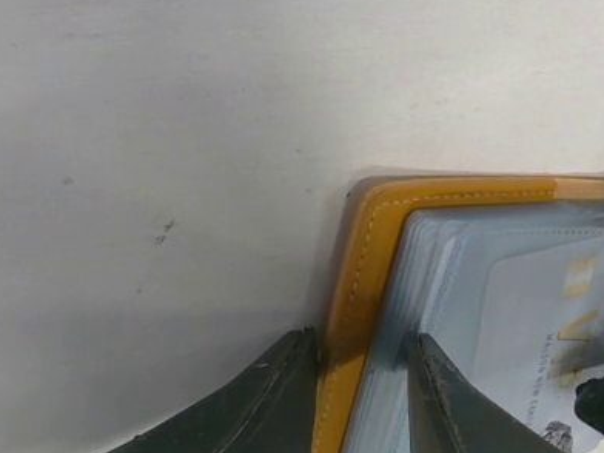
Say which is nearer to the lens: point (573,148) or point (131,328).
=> point (131,328)
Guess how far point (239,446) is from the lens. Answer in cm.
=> 8.2 cm
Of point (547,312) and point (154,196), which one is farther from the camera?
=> point (547,312)
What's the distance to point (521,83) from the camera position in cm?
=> 14.2 cm
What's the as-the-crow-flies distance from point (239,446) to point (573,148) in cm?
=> 11.7 cm
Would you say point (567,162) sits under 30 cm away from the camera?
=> yes
